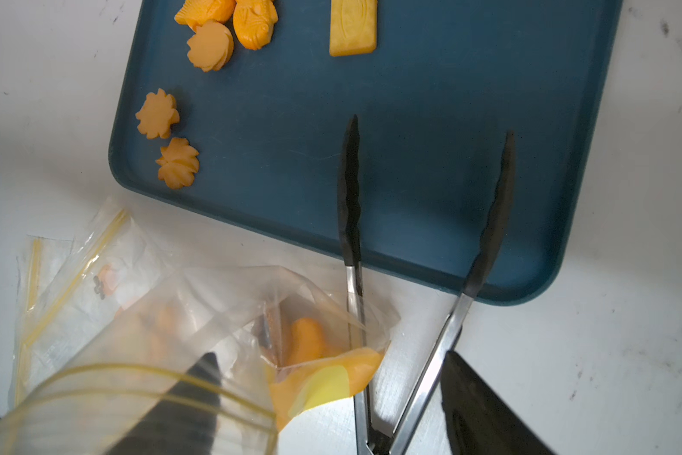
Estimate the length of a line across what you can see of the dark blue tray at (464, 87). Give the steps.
True size ≈ 38.6 cm
Edge pixels: (136, 32), (592, 135)
Apparent size = √((592 − 136)² + (135 − 32)²) = 467 px
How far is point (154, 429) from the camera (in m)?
0.064
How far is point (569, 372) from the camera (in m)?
0.178
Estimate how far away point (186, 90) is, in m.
0.267
